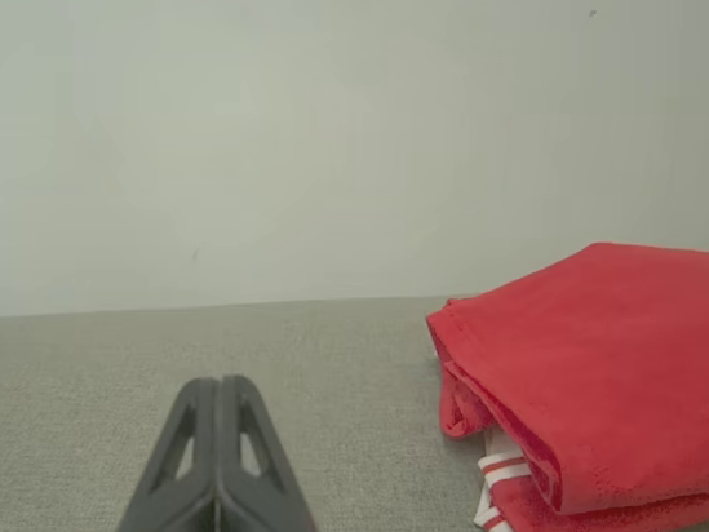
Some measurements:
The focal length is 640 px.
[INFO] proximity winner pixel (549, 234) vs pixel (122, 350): pixel (122, 350)
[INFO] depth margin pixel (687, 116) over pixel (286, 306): 135mm
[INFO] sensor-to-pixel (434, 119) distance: 646mm
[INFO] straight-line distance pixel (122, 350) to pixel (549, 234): 439mm
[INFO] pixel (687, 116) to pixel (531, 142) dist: 135mm
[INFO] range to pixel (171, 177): 650mm
